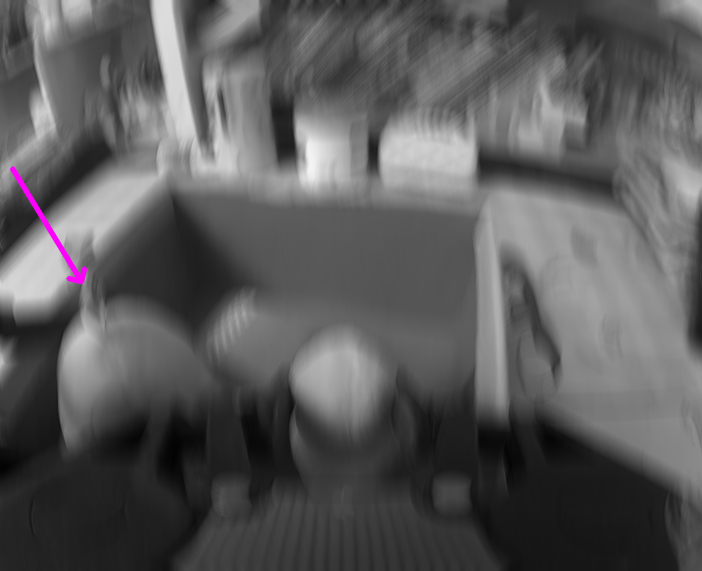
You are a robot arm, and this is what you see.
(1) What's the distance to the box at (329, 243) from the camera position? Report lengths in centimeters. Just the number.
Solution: 26.3
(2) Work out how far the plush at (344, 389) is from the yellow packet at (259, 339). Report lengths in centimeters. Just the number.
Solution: 8.6
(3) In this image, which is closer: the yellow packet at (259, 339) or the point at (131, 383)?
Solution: point at (131, 383)
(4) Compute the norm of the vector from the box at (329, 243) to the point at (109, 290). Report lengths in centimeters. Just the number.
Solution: 15.6
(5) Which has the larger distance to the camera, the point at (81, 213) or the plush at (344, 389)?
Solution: point at (81, 213)
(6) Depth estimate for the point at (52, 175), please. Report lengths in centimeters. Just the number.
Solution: 46.7
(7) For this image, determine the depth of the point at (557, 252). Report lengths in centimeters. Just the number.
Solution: 37.5
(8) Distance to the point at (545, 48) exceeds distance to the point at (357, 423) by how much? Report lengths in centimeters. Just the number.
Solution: 31.0
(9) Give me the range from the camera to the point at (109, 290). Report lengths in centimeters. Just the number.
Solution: 21.0
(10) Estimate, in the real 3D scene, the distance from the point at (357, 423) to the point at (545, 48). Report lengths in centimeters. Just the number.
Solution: 58.6
